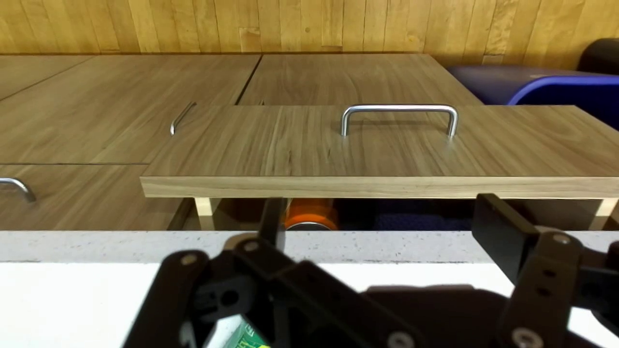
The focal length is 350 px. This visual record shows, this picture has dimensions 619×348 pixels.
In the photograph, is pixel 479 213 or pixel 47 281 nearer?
pixel 479 213

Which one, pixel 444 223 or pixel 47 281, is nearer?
pixel 47 281

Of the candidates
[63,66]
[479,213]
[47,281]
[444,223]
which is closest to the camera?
[479,213]

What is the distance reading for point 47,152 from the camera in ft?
1.563

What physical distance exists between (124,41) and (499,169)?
1.080 m

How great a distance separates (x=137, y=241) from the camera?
28.8 cm

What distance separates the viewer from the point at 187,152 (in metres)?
0.311

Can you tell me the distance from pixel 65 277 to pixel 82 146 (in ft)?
0.921

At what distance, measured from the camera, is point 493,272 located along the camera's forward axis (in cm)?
27.1

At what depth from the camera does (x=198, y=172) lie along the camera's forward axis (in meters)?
0.283

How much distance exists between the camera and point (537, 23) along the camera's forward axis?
982mm

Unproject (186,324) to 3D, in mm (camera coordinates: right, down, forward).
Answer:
(-30, 36, 84)

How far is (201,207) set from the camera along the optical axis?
315mm

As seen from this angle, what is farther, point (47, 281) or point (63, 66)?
point (63, 66)

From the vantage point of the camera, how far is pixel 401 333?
7.3 centimetres

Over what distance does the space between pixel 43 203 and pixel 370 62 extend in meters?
0.704

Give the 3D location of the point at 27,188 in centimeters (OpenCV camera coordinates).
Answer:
(-30.1, 1.6, 37.6)

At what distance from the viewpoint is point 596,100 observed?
1.974 ft

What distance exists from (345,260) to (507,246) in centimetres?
15.1

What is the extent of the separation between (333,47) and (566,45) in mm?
660

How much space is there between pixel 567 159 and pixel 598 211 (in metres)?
0.065

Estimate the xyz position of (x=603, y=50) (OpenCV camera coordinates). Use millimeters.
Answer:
(793, -337, 967)

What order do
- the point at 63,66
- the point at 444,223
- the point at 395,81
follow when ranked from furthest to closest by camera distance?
the point at 63,66 > the point at 395,81 > the point at 444,223
